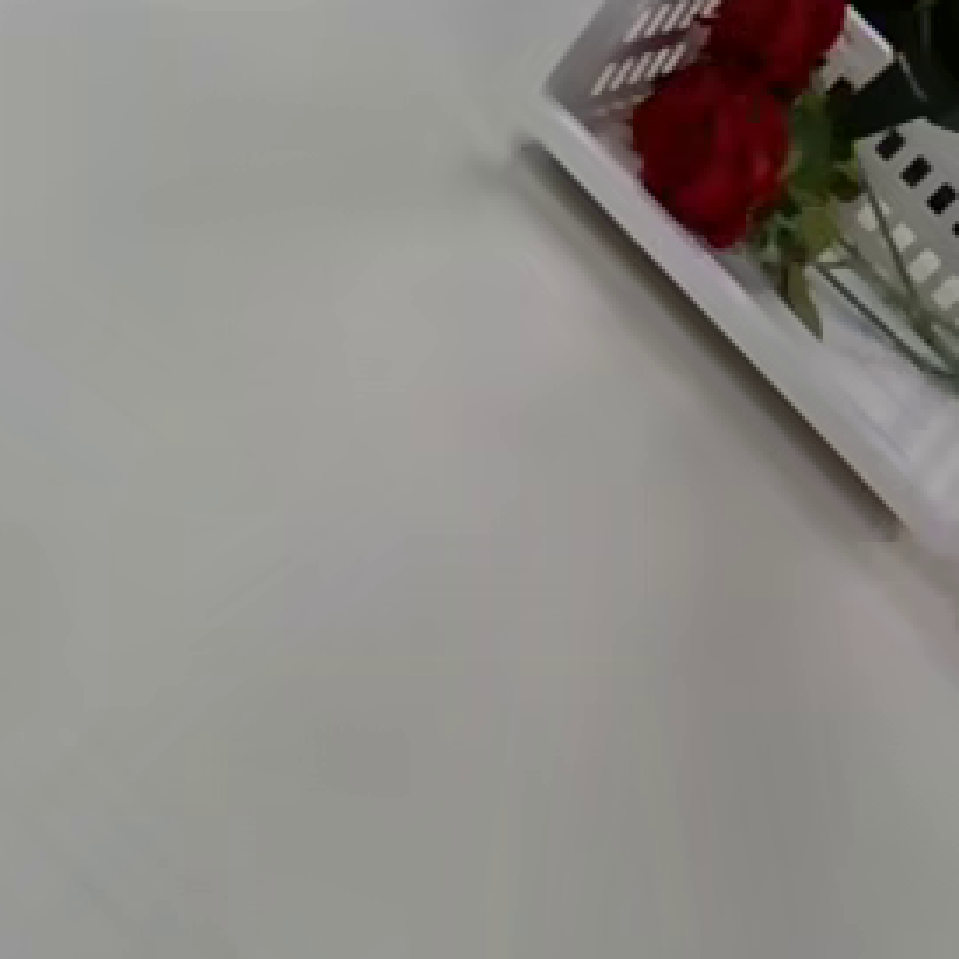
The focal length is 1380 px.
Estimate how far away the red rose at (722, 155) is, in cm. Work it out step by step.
True size ≈ 9.2 cm
Endpoints: (656, 89), (767, 200)
Apparent size = √((767 - 656)² + (200 - 89)²) = 157 px
Distance from the camera = focal length · true size / apparent size = 1380 · 9.2 / 157 = 80.9 cm
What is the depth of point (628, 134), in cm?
84.0
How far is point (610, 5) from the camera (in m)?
0.744
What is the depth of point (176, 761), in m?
0.425
